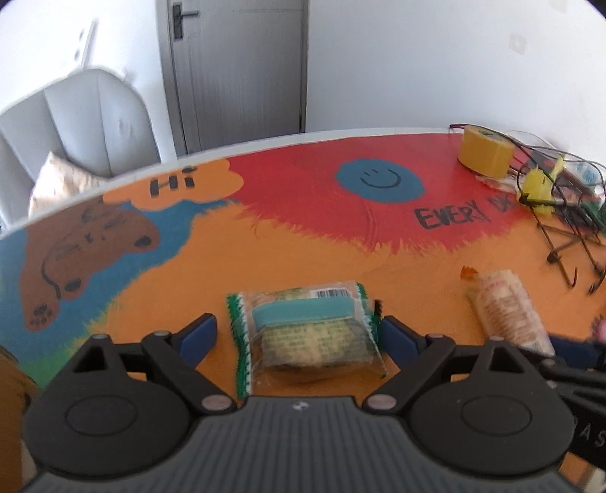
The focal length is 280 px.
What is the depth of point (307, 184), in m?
0.27
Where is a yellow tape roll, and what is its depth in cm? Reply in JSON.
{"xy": [484, 151], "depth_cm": 29.1}
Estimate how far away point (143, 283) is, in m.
0.18
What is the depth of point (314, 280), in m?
0.18
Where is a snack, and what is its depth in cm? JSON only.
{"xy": [310, 332], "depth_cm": 13.5}
